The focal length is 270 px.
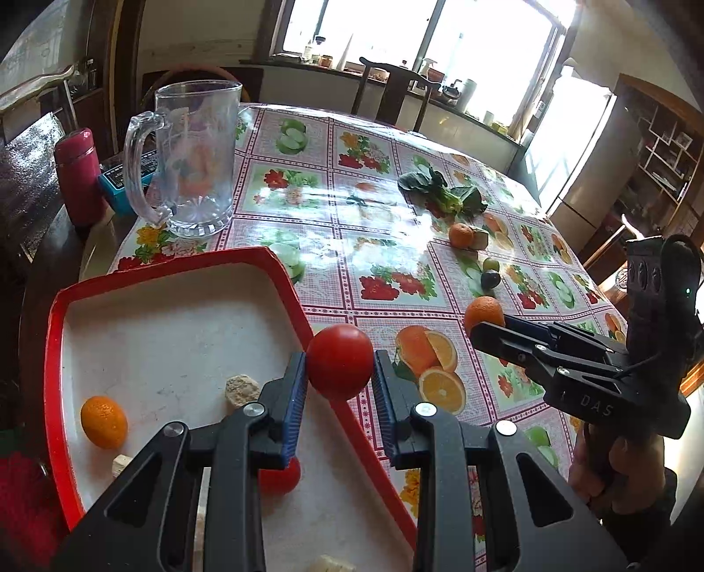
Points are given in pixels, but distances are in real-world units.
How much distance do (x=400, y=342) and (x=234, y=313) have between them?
0.144 m

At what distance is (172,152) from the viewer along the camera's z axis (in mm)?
178

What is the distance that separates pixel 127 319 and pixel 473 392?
306mm

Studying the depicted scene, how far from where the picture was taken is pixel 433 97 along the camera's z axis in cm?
129.9

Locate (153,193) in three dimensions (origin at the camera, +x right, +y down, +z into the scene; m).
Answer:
(-0.223, -0.114, 0.256)

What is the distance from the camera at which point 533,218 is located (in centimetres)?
50.0

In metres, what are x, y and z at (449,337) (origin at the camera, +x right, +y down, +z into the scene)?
(0.110, 0.049, 0.249)

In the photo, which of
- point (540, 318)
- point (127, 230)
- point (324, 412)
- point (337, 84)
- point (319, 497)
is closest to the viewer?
point (319, 497)

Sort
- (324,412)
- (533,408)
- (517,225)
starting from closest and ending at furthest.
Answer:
1. (324,412)
2. (533,408)
3. (517,225)

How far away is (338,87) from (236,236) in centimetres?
143.4

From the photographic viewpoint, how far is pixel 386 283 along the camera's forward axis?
0.900 feet

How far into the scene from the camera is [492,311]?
0.160 meters

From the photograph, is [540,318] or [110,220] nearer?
[110,220]

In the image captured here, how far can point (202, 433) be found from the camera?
69mm

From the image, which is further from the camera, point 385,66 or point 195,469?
point 385,66

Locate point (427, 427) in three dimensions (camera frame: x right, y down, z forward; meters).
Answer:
(0.027, 0.043, 0.072)

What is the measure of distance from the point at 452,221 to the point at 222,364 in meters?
0.386

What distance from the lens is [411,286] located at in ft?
0.919

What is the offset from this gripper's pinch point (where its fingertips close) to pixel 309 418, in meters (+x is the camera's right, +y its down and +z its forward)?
(-0.019, 0.054, 0.039)

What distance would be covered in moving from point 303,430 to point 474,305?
0.468 feet

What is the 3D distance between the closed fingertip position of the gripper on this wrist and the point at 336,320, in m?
0.101

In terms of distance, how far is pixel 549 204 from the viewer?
1210 millimetres

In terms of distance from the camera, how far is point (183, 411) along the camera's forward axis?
0.481 ft

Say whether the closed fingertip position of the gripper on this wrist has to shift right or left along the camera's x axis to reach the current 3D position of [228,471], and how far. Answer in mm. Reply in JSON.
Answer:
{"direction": "left", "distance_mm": 27}

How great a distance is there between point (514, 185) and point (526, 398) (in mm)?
612

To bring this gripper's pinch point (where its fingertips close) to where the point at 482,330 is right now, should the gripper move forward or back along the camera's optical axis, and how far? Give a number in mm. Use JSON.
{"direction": "forward", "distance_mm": 21}
